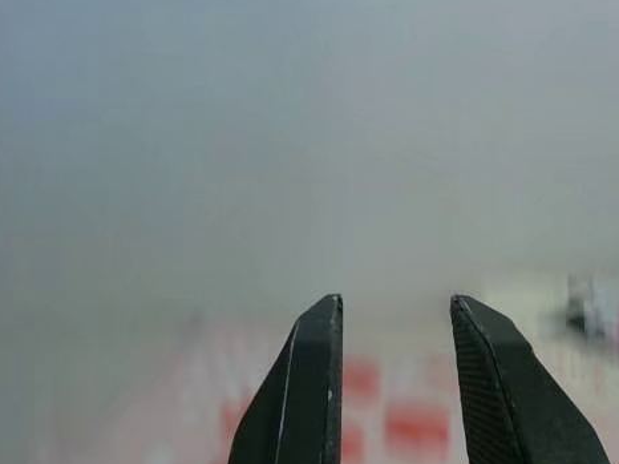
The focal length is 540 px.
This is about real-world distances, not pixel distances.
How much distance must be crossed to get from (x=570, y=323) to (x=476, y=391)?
2.952 feet

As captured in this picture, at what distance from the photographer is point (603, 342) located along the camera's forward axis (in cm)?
84.8

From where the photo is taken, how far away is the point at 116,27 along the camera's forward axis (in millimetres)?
827

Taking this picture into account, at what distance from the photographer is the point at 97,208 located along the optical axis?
0.90 metres

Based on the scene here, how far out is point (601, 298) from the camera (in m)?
0.95

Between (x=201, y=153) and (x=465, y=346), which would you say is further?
(x=201, y=153)

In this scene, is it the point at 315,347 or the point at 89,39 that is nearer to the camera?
the point at 315,347

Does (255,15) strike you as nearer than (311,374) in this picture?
No

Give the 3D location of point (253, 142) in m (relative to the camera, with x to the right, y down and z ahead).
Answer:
(-0.092, -0.144, 0.881)

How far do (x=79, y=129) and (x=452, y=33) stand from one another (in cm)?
60.8

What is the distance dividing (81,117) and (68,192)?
0.397ft

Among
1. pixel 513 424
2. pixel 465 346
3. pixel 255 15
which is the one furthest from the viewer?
pixel 255 15

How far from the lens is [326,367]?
0.08 m

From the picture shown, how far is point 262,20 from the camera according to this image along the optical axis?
2.725ft

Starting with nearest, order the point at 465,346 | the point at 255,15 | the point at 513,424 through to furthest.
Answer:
1. the point at 513,424
2. the point at 465,346
3. the point at 255,15

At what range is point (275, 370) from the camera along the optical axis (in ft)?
0.27

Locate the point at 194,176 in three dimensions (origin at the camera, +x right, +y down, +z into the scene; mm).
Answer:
(-187, -91, 891)

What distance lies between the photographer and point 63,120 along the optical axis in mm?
856

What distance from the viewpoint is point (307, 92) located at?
2.834 feet

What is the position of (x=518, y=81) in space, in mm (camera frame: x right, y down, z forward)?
(353, -254, 882)

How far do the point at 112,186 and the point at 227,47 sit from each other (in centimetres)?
28.9

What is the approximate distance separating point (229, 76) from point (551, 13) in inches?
21.01

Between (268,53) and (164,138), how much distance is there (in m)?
0.21
